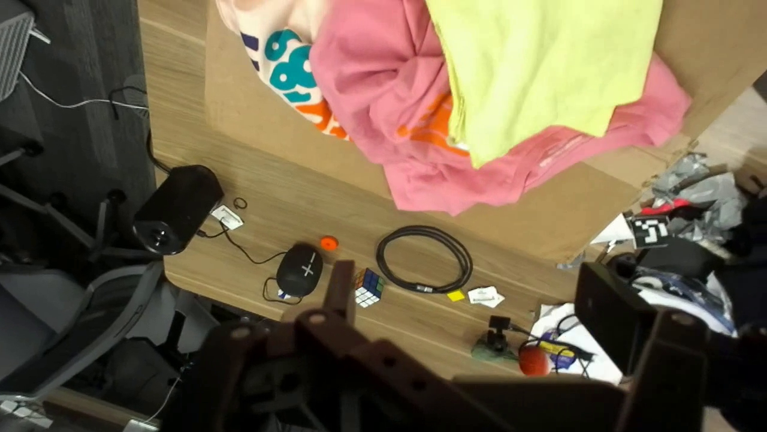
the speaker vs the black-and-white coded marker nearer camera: the black-and-white coded marker
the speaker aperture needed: 9.4 cm
